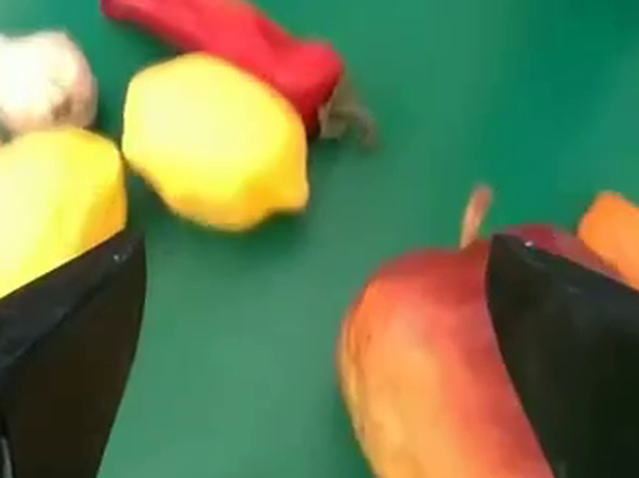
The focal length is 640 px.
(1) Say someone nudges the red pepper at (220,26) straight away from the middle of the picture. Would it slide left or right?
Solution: Left.
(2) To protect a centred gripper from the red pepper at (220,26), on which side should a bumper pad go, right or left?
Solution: Left.
